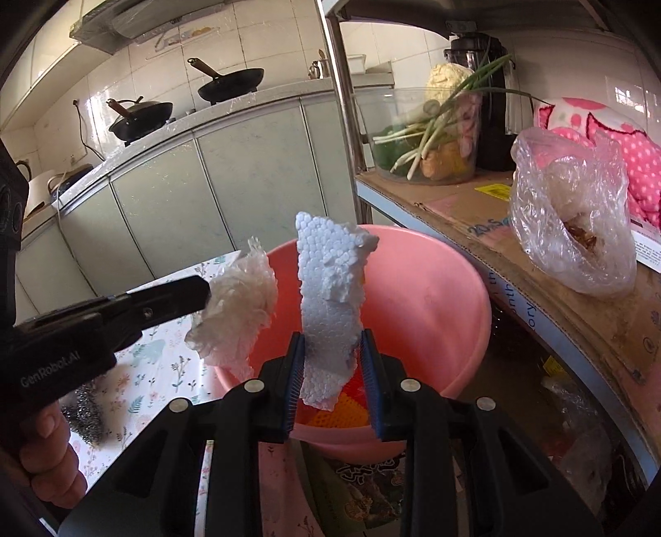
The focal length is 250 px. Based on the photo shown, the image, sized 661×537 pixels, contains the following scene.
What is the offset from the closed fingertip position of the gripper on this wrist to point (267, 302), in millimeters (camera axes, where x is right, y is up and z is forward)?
(-39, 19, 18)

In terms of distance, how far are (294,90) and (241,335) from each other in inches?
35.18

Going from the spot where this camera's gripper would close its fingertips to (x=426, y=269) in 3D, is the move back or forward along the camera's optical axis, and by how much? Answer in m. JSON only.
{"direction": "forward", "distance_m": 0.123}

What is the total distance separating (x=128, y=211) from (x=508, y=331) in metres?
1.278

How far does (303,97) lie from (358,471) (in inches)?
40.16

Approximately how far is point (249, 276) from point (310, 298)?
0.050 meters

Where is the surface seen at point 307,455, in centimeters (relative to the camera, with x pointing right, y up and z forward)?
(-3.3, -25.7, 28.9)

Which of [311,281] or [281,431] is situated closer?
[281,431]

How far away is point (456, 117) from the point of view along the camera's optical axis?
28.7cm

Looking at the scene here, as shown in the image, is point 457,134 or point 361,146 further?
point 361,146

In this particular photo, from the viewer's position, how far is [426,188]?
34.8 cm

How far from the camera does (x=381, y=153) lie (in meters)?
0.380

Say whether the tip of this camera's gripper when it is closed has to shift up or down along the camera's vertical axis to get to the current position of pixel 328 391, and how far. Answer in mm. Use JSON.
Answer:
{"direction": "down", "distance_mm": 25}

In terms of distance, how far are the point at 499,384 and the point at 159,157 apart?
1.189m

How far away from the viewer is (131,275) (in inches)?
33.83

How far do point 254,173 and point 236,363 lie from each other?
854 millimetres

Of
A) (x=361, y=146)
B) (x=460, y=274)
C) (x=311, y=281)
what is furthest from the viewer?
(x=361, y=146)

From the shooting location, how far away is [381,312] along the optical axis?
0.319m

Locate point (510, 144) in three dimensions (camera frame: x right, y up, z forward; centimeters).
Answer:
(36.4, 26.0, 37.4)

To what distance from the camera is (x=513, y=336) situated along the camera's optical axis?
457mm

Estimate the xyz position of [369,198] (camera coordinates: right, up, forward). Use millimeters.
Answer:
(71, 138, 454)

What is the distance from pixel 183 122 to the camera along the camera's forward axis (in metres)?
0.654

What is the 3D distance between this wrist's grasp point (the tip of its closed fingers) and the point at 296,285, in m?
0.160

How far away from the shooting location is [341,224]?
0.342 feet

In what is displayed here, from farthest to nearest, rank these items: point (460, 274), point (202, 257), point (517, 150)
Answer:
point (202, 257)
point (460, 274)
point (517, 150)

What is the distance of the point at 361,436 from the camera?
10.8cm

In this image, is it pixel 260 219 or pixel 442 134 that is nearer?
pixel 442 134
